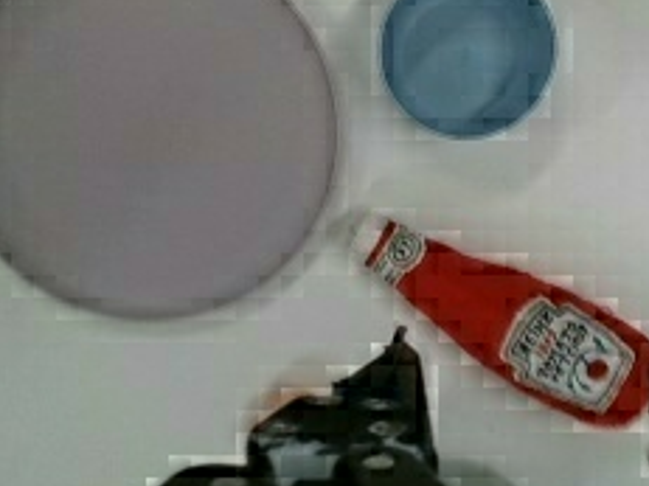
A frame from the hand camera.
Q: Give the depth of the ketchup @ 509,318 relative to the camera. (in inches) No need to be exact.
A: 21 inches
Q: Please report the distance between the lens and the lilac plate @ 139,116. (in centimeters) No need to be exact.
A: 55 centimeters
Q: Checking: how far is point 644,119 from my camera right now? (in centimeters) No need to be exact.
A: 56 centimeters
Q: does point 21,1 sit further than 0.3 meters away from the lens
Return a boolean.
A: True
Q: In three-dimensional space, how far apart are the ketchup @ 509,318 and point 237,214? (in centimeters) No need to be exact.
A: 18 centimeters
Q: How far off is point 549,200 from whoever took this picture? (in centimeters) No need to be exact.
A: 56 centimeters
